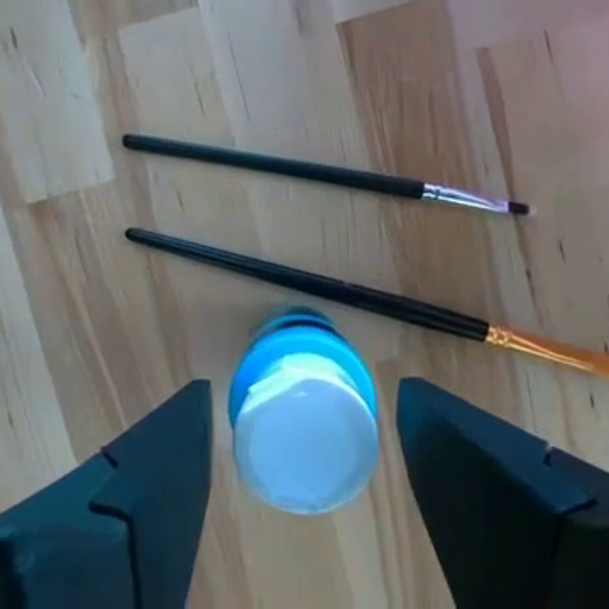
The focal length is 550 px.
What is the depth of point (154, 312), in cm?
20.0
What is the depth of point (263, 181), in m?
0.194
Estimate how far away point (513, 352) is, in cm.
19.5
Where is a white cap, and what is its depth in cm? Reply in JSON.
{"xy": [307, 445], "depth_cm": 9.8}
